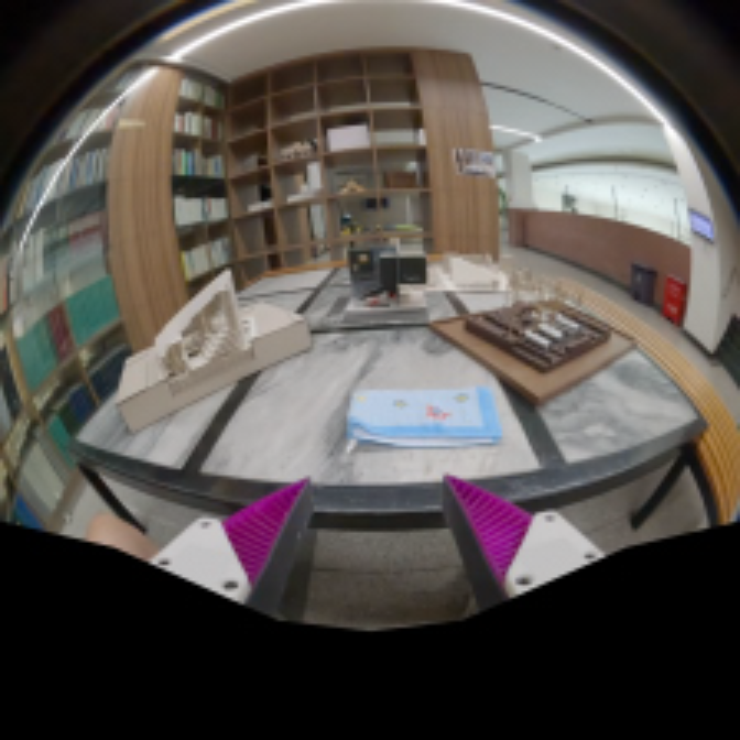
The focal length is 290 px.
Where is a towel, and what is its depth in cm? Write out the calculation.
Position in the image: (427, 417)
Opposite edges: (348, 416), (497, 416)
Apparent span = 497 - 348 = 149 px
True span ≈ 25.0 cm
Depth = focal length × true span / apparent span = 290 × 25.0 / 149 = 48.7 cm
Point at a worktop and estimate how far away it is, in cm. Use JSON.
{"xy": [282, 414], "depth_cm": 53.3}
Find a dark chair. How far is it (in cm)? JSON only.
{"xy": [388, 265], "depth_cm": 91.2}
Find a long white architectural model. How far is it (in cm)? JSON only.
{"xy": [206, 341], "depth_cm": 65.6}
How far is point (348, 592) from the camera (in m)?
0.576
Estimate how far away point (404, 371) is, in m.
0.634
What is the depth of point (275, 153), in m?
2.374
